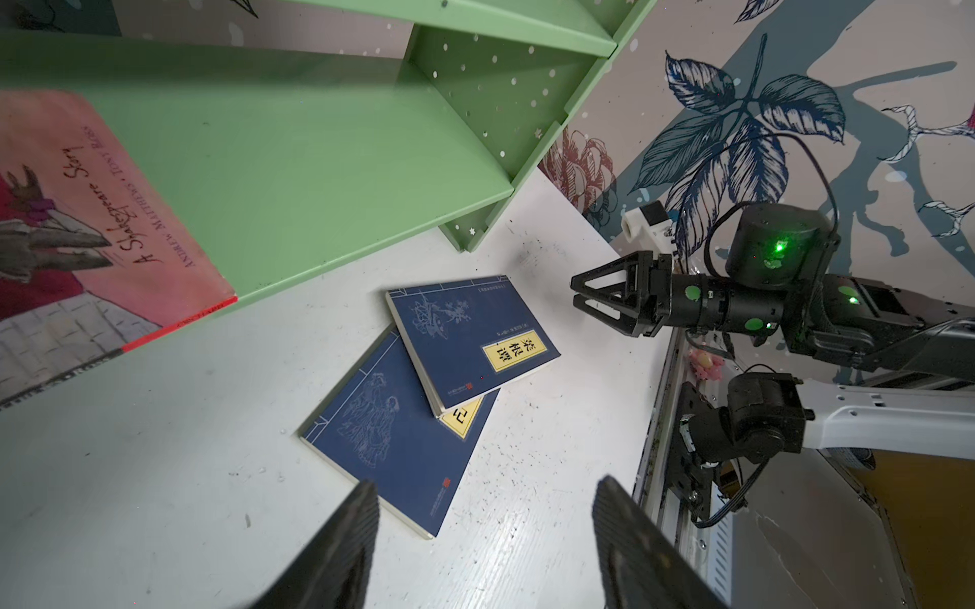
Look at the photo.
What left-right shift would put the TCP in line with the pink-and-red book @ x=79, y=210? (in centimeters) left 18.6
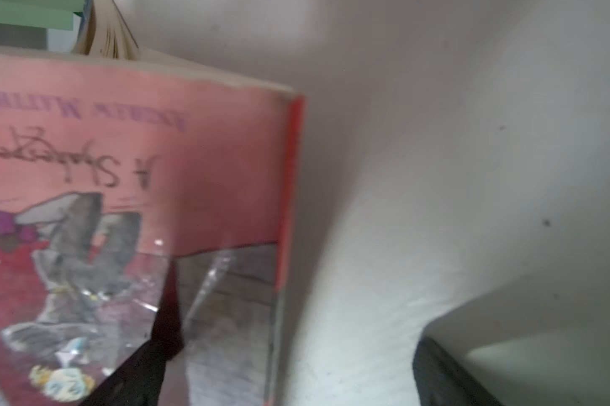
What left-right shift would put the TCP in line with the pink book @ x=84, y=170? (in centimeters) left 5.7
